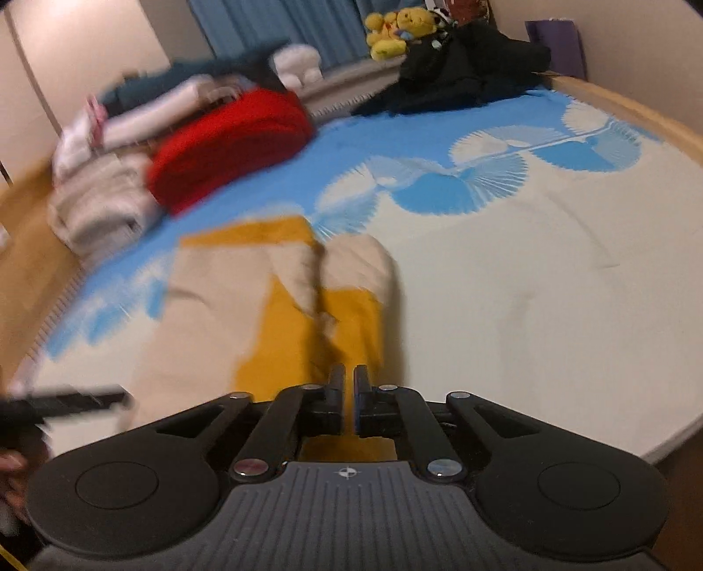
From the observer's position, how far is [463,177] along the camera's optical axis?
21.44 inches

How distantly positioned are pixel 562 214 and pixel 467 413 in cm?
44.0

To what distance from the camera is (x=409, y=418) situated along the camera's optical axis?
80 mm

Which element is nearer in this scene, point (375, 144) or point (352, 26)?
point (375, 144)

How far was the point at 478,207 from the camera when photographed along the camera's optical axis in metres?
0.468

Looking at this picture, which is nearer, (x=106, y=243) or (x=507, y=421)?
(x=507, y=421)

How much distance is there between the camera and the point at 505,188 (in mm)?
480

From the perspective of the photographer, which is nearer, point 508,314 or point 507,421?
point 507,421

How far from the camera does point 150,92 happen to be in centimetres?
89.6

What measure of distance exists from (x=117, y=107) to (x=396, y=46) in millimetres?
1189

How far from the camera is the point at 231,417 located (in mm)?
78

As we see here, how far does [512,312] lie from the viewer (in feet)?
1.042

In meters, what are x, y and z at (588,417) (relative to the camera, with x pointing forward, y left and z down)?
(0.206, -0.199, 0.103)

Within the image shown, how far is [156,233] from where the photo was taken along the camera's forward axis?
3.395 feet

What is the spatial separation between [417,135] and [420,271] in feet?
1.757

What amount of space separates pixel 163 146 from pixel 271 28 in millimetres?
1251

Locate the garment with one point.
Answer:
(281, 307)

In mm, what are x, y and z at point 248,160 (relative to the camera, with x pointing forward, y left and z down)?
(933, 313, -416)
